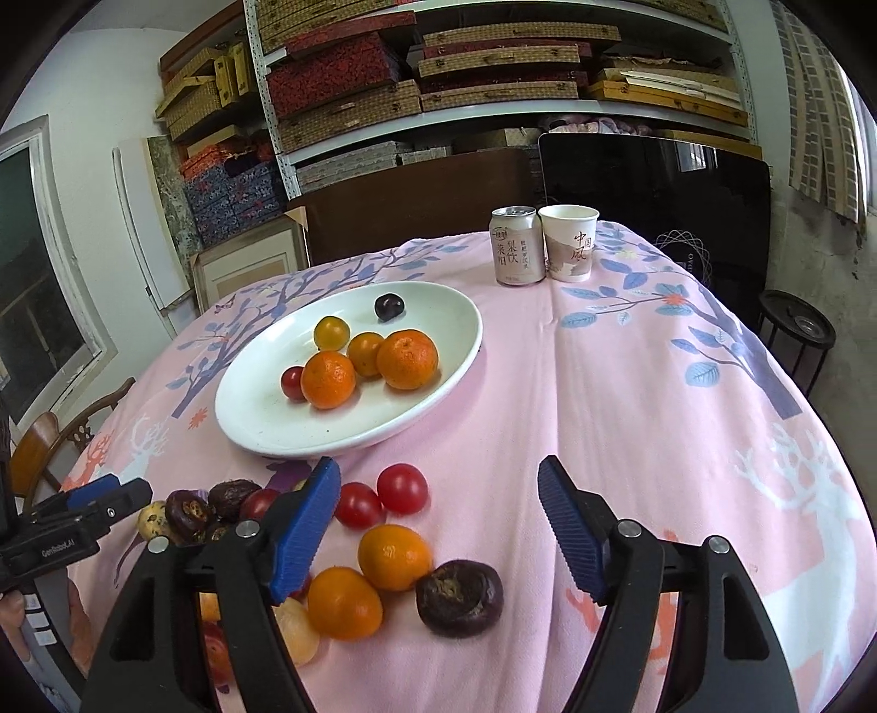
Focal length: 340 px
Prompt: To get the large orange at x=406, y=355 over to the paper cup, would it have to go right or left in the image? Answer in JSON.
Response: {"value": "right"}

Prompt: Given that the white oval plate at x=254, y=412 won't move, must the drink can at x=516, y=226 go left or right to reach it? Answer in JSON.
Response: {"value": "left"}

Prompt: is the large orange at x=406, y=355 less than 2 centimeters across
Answer in JSON.
Response: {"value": false}

Prompt: Determine whether the paper cup is down or up from the large orange at x=406, y=355 in the image. Answer in JSON.
Response: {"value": "up"}

Prompt: Which way does the white oval plate at x=254, y=412 have to go in the picture to reach the paper cup? Up or down? Answer in JSON.
Response: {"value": "up"}

